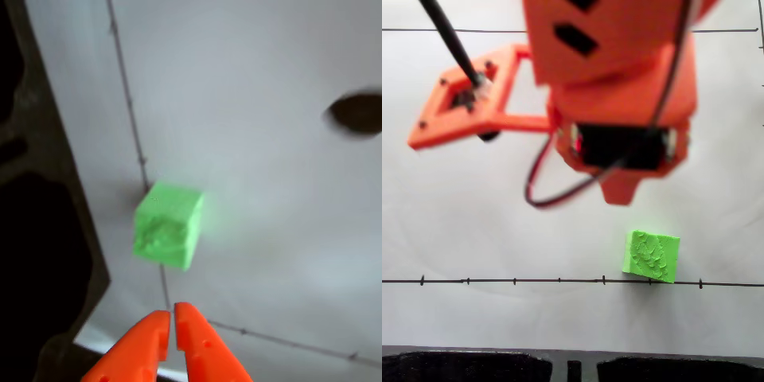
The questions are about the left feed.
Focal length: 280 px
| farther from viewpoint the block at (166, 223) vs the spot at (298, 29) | the block at (166, 223) |
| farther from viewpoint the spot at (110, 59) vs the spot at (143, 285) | the spot at (143, 285) |
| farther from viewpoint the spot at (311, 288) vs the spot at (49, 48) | the spot at (311, 288) |
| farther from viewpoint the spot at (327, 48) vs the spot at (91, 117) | the spot at (91, 117) |
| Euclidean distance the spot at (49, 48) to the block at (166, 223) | 10.1 centimeters |
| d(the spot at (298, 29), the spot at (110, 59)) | 7.8 centimeters |
